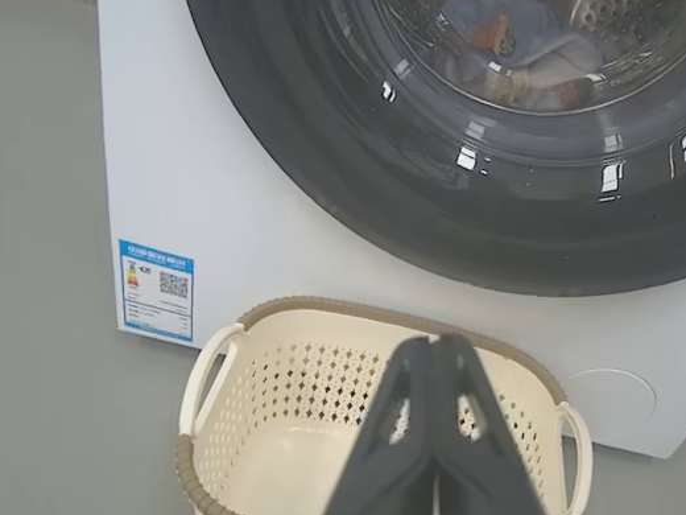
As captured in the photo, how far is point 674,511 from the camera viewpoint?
0.593 meters

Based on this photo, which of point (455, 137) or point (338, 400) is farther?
point (338, 400)

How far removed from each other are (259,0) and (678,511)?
0.591m

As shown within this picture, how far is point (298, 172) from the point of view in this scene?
46.4cm

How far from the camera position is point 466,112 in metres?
0.476

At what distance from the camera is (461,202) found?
0.454m

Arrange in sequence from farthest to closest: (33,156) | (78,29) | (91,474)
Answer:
(78,29) → (33,156) → (91,474)

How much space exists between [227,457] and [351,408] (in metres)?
0.120

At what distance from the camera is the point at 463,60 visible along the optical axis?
0.503 meters

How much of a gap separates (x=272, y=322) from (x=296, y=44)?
0.760 feet

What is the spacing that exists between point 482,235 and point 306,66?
0.168 metres

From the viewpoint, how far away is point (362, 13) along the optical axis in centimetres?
43.3

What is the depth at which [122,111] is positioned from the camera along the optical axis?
50.3cm

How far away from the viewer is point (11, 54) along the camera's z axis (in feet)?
3.247

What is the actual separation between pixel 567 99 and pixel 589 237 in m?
0.126

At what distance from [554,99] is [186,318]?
0.381 m

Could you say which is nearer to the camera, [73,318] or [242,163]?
[242,163]

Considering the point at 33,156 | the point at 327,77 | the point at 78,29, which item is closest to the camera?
the point at 327,77

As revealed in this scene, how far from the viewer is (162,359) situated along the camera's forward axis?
25.60 inches

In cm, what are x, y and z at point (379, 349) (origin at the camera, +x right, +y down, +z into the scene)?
(3.3, 8.2, 57.3)

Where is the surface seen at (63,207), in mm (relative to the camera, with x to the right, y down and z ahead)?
(-309, -56, 776)

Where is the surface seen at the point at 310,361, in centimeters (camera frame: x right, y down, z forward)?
(-2.6, 9.2, 58.3)

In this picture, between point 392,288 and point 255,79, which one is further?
point 392,288
